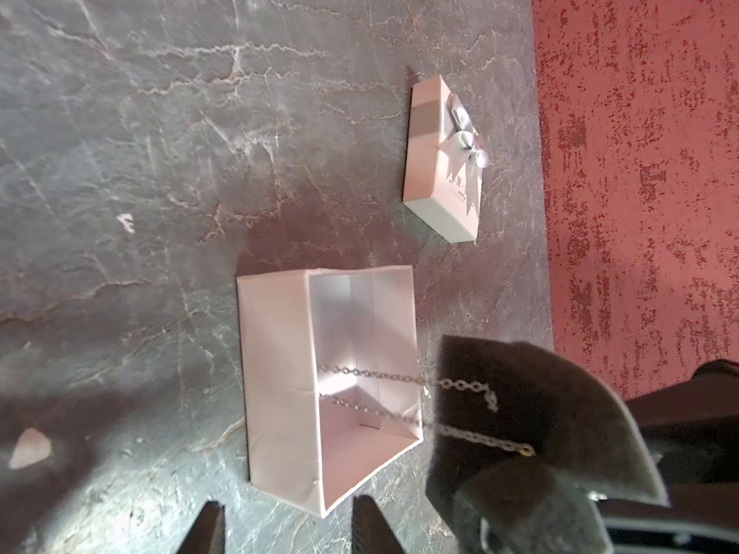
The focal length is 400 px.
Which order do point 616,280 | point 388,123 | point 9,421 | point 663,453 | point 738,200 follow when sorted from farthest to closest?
point 616,280, point 738,200, point 388,123, point 663,453, point 9,421

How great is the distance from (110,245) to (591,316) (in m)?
0.628

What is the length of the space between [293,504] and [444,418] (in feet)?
0.203

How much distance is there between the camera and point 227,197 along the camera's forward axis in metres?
0.138

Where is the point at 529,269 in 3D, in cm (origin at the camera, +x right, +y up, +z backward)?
(17.3, 0.7, -50.3)

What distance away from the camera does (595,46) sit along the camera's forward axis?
58.7 centimetres

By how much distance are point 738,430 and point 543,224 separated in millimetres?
478

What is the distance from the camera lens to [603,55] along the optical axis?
58.4cm

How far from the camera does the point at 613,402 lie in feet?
0.284

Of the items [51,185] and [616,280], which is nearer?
[51,185]

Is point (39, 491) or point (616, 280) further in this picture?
point (616, 280)

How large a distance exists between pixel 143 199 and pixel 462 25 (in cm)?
32.7

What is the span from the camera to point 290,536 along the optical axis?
154 mm

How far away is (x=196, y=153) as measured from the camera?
127 millimetres

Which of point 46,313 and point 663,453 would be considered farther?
point 663,453

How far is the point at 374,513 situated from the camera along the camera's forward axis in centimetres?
8.7

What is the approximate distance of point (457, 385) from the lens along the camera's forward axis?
0.105 metres

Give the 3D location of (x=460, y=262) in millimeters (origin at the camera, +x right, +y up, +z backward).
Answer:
(65, 9, -327)

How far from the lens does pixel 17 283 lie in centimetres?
8.1

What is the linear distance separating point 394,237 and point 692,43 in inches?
20.02

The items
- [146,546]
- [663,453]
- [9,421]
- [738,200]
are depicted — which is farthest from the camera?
[738,200]

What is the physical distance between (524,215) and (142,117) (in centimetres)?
45.4

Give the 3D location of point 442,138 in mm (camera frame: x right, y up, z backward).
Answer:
(40, 76, -253)
